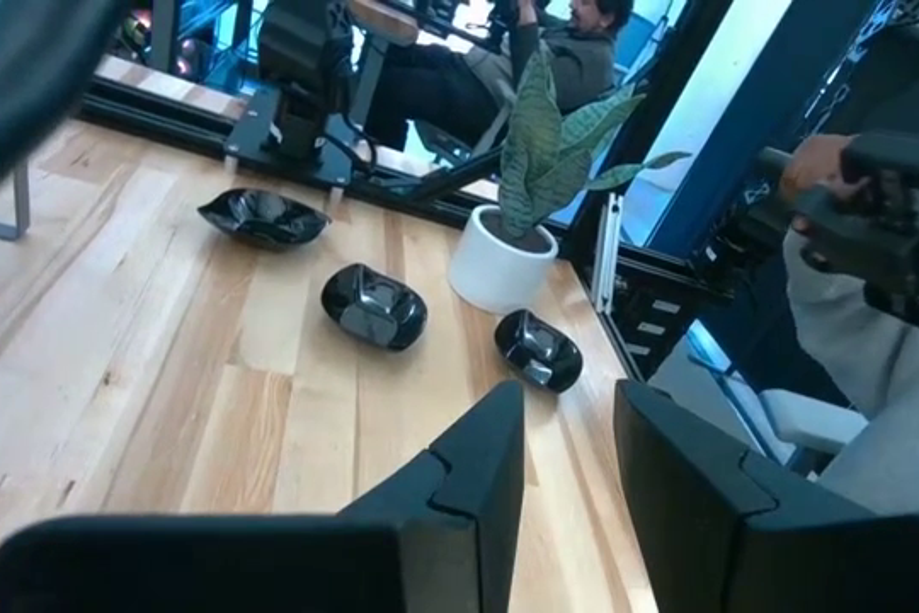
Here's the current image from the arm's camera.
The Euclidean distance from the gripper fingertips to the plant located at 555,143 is 16 in.
